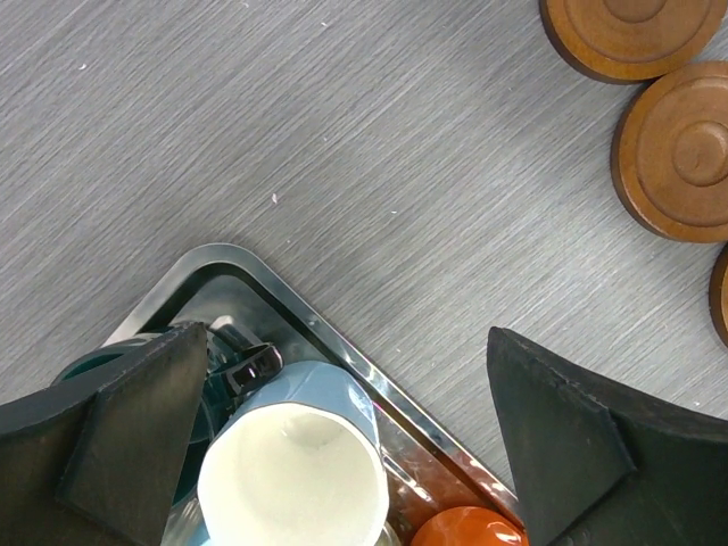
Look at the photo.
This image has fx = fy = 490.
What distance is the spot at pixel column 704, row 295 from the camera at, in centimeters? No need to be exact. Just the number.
32
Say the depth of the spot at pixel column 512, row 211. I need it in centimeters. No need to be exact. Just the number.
31
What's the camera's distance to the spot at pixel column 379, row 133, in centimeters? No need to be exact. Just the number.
31
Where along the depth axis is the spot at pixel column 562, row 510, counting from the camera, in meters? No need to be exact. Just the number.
0.10
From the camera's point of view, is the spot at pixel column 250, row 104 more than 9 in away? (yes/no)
Yes
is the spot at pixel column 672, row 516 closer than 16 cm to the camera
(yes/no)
Yes
